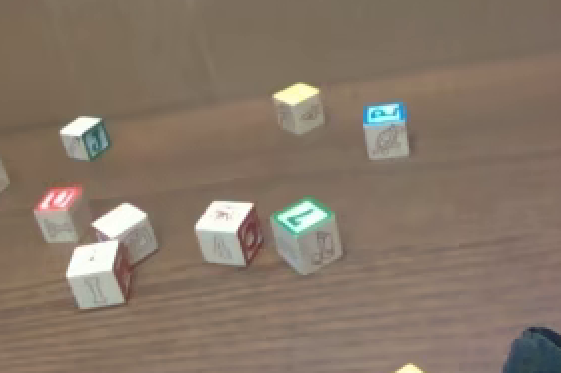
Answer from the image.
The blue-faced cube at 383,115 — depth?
47.8 cm
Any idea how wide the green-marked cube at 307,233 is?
3.9 cm
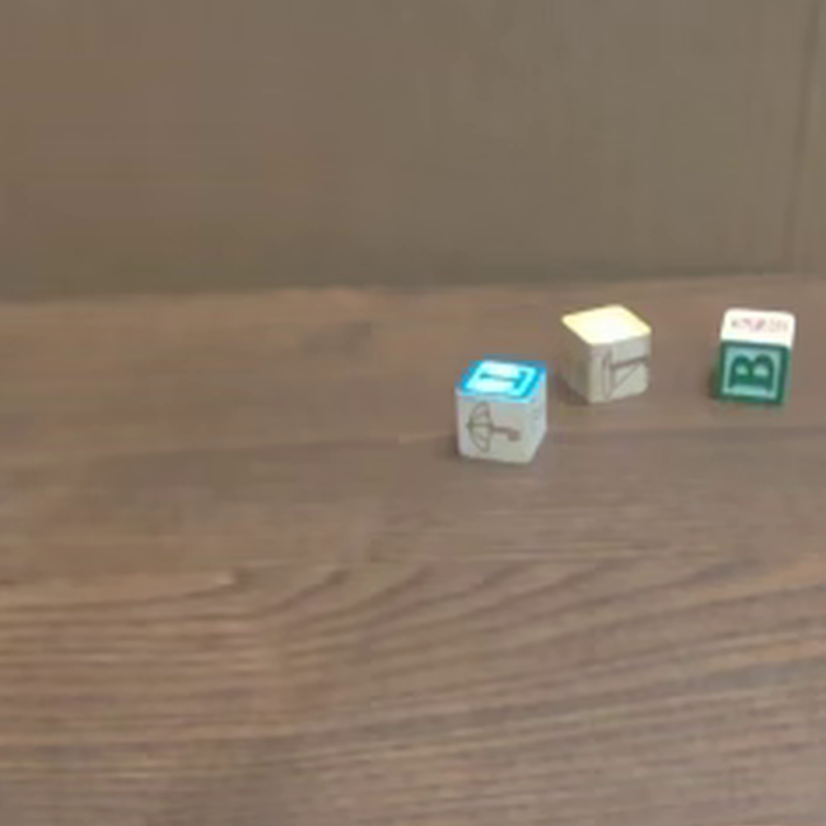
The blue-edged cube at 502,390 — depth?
44.9 cm
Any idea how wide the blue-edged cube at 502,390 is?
3.5 cm
